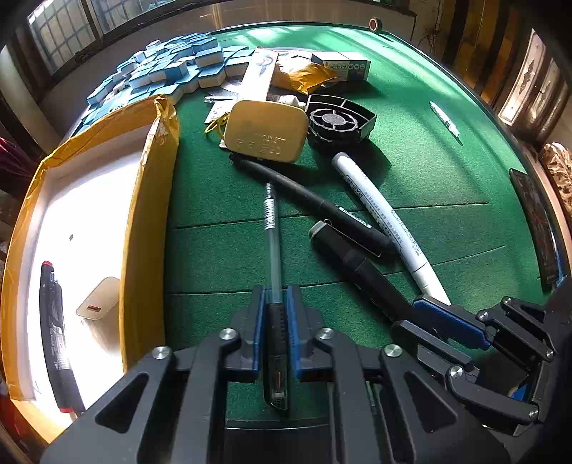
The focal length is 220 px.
The depth of the green felt table at [447, 178] is 15.9 centimeters.
The small white pen at [445, 121] has a depth from the camera of 19.0 centimeters.
Looking through the camera, the slim black pen at [315, 200] is about 14.4 centimeters away.
As far as I can tell, the small white charger at [98, 300] is 10.4 centimeters from the camera.
In this image, the depth of the white marker at [379, 211] is roughly 13.4 centimeters.
Comparing how far the black fan housing at [340, 120] and the spot at pixel [118, 305] are from the camera, the farther is the black fan housing at [340, 120].
